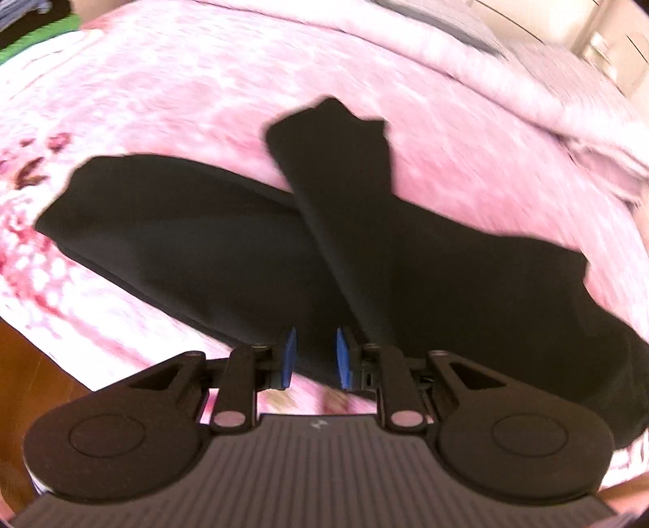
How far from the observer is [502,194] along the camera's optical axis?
0.408 meters

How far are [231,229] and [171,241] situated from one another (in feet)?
0.174

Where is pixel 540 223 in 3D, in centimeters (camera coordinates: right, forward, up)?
(36.4, 40.1, 6.2)

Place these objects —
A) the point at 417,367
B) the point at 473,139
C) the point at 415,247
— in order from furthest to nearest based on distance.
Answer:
the point at 473,139
the point at 415,247
the point at 417,367

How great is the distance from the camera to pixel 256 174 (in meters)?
0.303

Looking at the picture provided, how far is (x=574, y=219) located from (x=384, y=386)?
639 mm

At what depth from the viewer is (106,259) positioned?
212mm

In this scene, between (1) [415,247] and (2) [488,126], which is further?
(2) [488,126]

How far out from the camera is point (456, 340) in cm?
22.9

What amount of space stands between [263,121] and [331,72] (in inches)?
8.73

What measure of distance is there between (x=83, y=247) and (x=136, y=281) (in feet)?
0.235

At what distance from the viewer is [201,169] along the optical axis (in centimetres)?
27.9

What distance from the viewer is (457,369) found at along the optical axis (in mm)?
84

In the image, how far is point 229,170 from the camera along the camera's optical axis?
0.299m

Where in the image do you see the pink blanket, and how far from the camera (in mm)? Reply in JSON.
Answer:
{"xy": [183, 102], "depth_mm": 359}

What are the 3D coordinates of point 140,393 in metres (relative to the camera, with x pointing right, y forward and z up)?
(-0.045, 0.062, -0.034)

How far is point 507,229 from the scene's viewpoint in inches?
14.42

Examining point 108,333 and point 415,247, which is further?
point 415,247
